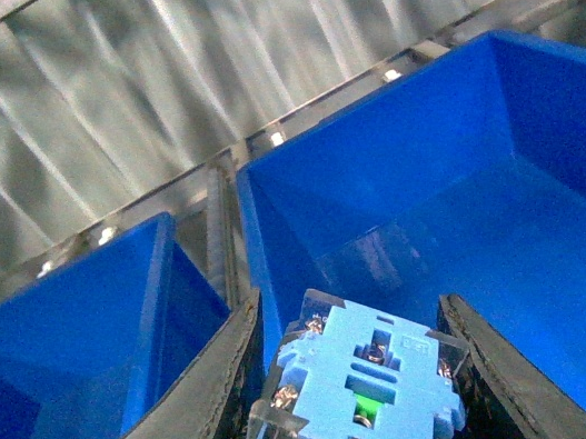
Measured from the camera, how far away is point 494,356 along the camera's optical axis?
0.075m

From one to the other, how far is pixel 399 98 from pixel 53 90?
999 mm

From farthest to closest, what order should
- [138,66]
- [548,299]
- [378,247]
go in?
[138,66] > [378,247] > [548,299]

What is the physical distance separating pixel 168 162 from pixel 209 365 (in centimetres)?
129.4

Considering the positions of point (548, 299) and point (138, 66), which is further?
point (138, 66)

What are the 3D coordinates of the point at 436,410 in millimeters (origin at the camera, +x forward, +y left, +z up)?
(69, -23, -30)

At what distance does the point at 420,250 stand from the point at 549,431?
1.732 feet

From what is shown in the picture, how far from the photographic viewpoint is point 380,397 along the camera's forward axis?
0.073 meters

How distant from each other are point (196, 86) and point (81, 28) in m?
0.308

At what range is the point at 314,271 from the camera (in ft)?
1.997

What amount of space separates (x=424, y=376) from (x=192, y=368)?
1.52 inches

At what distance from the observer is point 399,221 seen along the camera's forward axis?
0.636 m

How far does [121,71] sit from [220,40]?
27.6 centimetres

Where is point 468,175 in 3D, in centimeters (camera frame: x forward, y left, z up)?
(64.0, -25.9, 6.5)

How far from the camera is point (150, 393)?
1.148 feet

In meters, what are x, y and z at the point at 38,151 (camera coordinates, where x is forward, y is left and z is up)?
(1.251, 0.704, 0.188)

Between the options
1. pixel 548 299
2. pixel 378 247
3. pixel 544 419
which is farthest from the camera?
pixel 378 247

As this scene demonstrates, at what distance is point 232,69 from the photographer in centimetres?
121.8

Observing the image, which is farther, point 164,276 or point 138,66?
point 138,66

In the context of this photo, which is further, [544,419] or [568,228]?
[568,228]

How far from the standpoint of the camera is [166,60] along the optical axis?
3.904 ft

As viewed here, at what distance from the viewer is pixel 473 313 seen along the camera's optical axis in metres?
0.086

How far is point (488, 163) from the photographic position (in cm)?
63.3
